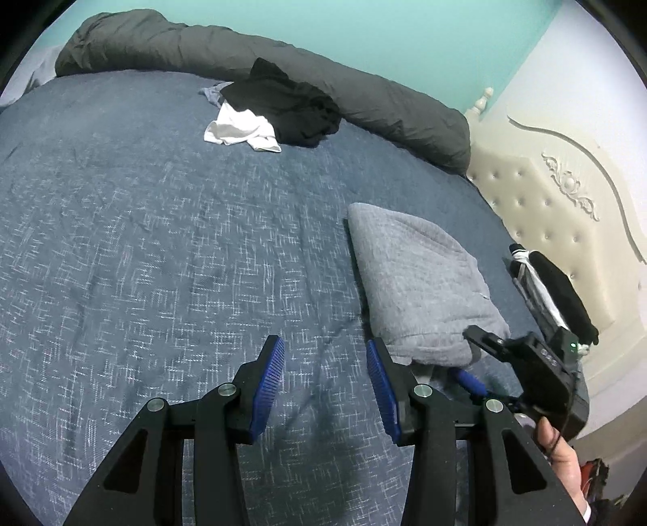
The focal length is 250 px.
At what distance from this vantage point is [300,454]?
155mm

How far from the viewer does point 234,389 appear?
74mm

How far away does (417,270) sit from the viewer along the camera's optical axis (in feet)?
0.89

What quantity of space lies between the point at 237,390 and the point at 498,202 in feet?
3.95

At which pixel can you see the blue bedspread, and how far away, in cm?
[161, 262], 18.8 cm

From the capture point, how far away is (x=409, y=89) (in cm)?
77.6

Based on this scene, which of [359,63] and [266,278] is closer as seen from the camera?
[266,278]

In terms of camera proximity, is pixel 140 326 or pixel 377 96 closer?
pixel 140 326

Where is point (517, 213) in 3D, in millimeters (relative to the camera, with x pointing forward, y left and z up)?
(804, -814, 270)

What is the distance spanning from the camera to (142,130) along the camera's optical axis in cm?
27.0

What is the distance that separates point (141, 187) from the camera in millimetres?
216

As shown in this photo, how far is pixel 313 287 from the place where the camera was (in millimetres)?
257

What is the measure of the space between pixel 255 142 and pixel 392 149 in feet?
1.93

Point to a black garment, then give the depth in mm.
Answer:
(291,109), 482 mm

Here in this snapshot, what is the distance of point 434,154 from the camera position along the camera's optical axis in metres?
0.87

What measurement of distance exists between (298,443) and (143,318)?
154mm

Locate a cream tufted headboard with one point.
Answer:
[538,194]

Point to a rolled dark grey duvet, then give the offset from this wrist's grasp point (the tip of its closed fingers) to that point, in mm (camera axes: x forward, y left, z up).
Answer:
[383,104], offset (607, -214, 660)

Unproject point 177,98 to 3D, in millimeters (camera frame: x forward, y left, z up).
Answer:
(380, 331, 401)

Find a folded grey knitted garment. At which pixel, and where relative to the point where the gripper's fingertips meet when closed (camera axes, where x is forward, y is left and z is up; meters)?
(421, 291), offset (0.118, -0.100, 0.020)

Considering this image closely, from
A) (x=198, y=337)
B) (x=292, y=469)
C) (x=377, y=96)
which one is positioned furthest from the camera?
(x=377, y=96)

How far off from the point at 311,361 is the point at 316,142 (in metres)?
0.46
